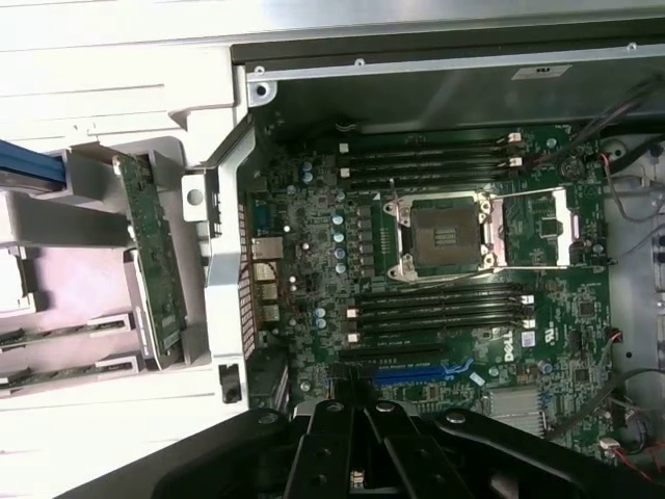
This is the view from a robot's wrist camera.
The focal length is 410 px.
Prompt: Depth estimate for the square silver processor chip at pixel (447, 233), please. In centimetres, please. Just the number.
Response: 35.2

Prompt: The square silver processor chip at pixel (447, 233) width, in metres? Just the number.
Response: 0.057

